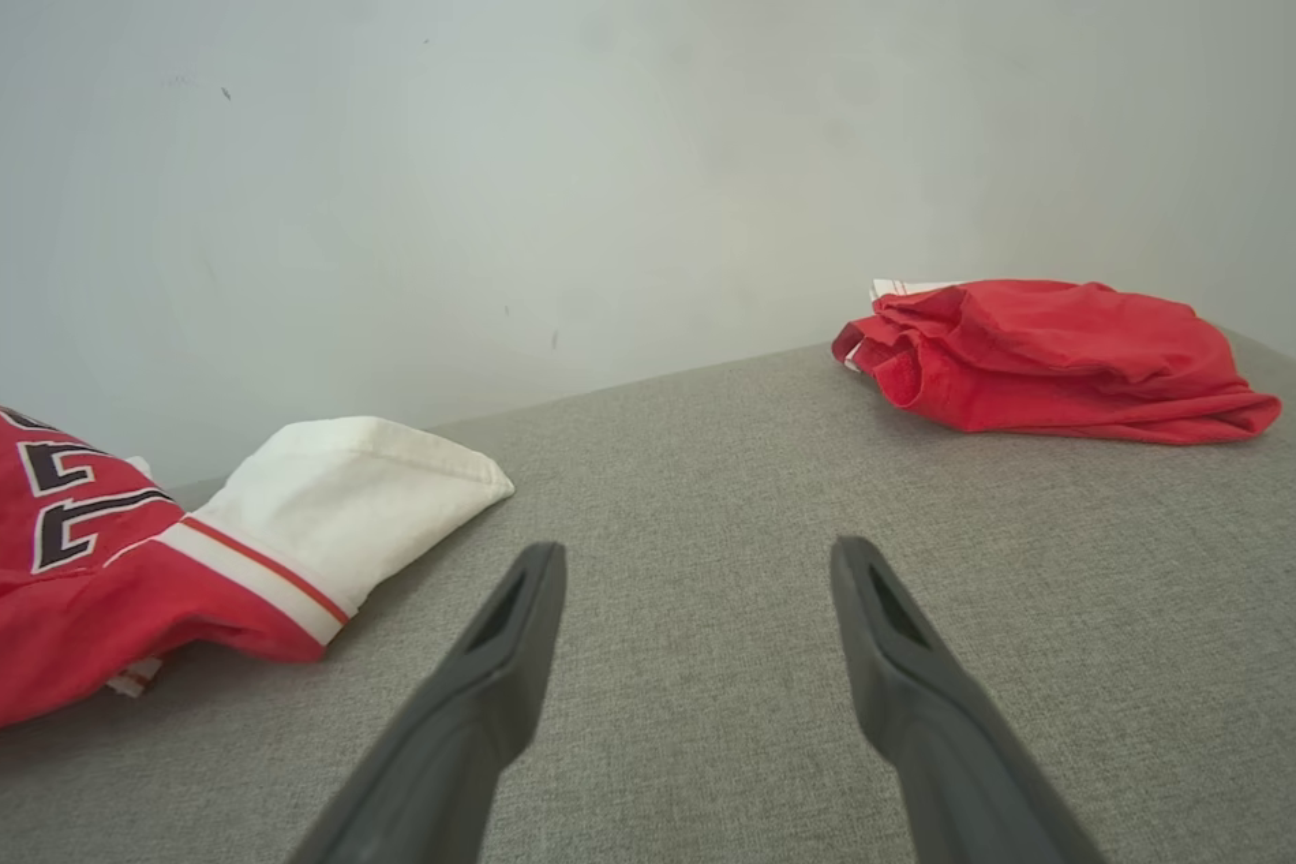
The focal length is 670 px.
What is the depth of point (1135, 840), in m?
0.158
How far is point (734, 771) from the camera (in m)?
0.188
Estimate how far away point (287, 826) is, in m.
0.196
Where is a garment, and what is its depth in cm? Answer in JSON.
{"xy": [1033, 356], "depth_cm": 27.5}
